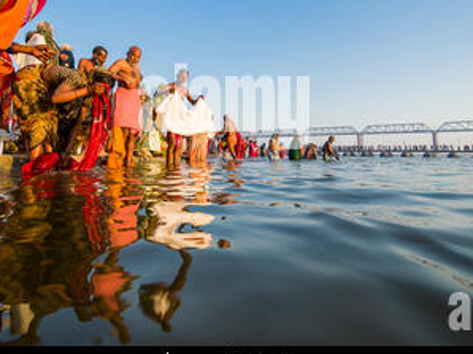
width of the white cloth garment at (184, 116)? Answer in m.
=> 0.780m
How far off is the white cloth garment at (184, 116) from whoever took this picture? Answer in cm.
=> 500.5cm
